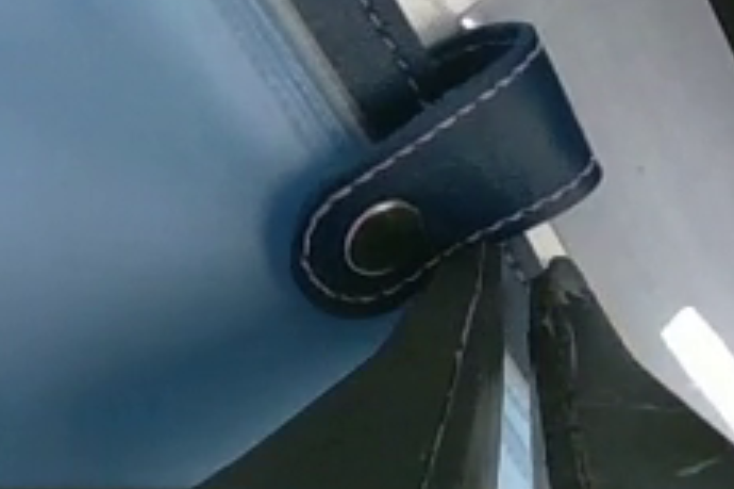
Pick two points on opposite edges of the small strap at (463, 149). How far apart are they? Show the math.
True size ≈ 3.4 cm
Edges: (297, 242), (562, 95)
Apparent size = sqrt((562 - 297)^2 + (242 - 95)^2) = 303 px
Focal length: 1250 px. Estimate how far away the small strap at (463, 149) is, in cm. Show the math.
Depth = focal length * true size / apparent size = 1250 * 3.4 / 303 = 14.0 cm
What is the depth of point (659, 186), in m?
0.172
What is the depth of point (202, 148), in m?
0.129
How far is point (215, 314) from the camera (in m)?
0.133
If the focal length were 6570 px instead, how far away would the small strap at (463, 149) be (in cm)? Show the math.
Depth = focal length * true size / apparent size = 6570 * 3.4 / 303 = 73.7 cm
